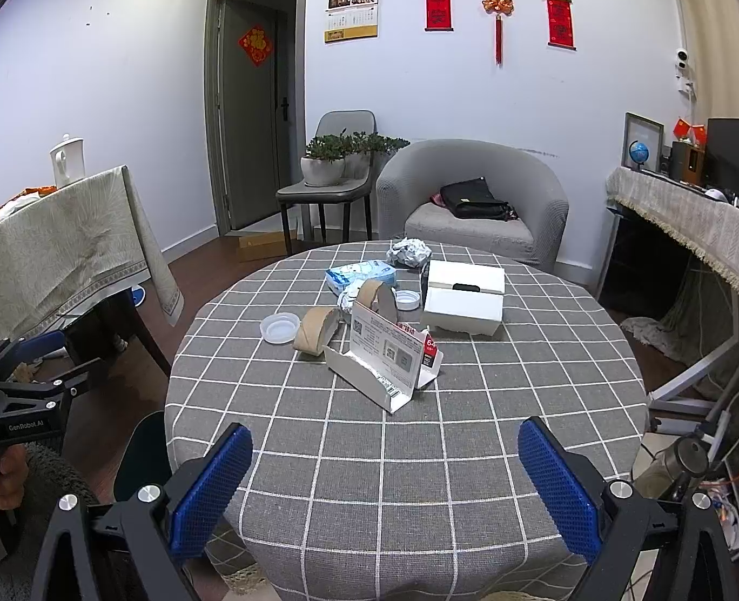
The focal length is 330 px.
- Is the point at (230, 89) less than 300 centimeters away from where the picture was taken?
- Yes
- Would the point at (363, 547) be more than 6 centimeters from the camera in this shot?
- Yes
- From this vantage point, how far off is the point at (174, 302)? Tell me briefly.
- Roughly 75.0 centimeters.
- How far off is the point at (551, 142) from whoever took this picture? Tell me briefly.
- The camera is 136.1 centimeters from the point at (551, 142).
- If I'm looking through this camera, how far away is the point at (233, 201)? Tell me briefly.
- Its depth is about 245.2 centimeters.
